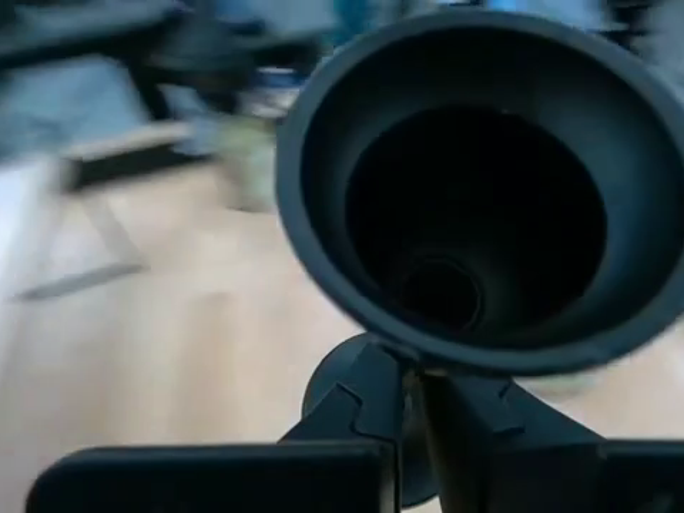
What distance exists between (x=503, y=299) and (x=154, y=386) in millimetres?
375

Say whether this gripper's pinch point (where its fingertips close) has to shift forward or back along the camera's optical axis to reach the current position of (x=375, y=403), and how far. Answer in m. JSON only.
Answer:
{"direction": "back", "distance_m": 0.042}

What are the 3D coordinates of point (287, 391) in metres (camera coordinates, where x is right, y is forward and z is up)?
(-0.044, 0.374, -0.109)

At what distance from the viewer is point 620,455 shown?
0.03 metres

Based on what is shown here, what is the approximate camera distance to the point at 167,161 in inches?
28.01

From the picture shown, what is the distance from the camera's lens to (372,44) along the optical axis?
0.07 m

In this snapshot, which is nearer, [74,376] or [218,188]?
[74,376]

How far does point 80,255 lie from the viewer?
58.0 centimetres

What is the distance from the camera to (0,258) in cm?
32.2

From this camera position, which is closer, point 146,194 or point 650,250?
point 650,250

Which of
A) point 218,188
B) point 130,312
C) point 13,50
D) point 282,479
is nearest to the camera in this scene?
point 282,479

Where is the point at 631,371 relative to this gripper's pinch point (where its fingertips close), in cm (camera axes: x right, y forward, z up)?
(20.0, 22.0, -6.5)

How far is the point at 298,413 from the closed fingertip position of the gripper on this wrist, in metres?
0.27

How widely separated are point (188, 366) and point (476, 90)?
0.39 meters

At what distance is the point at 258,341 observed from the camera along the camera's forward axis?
1.379 feet

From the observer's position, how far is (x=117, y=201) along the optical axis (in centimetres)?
66.8

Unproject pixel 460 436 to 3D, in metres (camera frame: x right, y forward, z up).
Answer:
(0.018, 0.067, -0.027)

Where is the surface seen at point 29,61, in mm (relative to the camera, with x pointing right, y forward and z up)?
(-605, 913, 377)

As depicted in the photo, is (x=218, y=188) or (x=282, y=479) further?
(x=218, y=188)

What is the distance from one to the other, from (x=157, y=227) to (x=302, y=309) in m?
0.27

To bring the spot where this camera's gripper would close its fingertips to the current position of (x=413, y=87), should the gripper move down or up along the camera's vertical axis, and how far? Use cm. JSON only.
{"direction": "up", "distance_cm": 4.7}

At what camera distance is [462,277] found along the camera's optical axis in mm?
107

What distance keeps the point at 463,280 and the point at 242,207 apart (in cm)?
50.1

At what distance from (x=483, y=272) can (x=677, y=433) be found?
0.29 m

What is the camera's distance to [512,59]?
7.0 cm

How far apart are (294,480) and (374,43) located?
0.189 feet

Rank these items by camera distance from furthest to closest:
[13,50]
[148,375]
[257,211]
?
[13,50], [257,211], [148,375]
